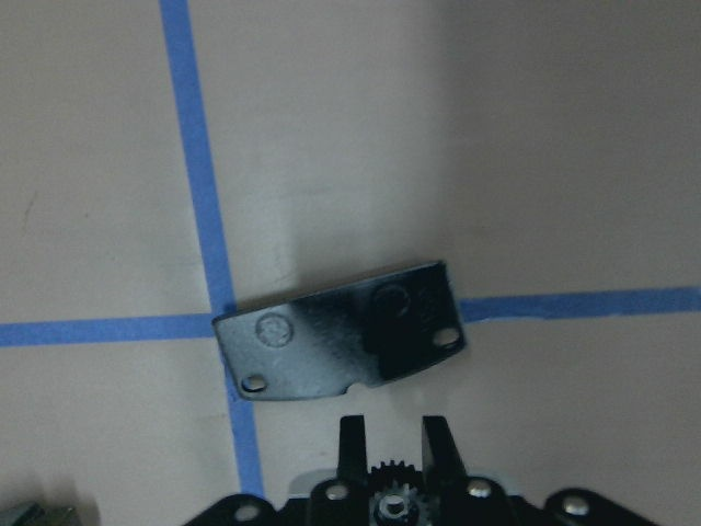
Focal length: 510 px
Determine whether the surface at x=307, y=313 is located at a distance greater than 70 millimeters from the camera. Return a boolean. true
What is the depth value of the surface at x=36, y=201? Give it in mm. The camera sees the surface at x=36, y=201 at a depth of 193 millimeters.
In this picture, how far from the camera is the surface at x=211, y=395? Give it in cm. From where the picture was taken, the surface at x=211, y=395 is about 20.6 centimeters away.
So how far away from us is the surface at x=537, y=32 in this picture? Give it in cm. The range from the camera to the surface at x=537, y=32 is 17.0 centimeters.
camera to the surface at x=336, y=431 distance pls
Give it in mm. Along the camera's viewing axis, the surface at x=336, y=431 is 206 millimeters out.
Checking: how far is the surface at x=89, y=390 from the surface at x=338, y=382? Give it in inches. A straight line from the surface at x=89, y=390 to the surface at x=338, y=382 would be 4.1 inches long.
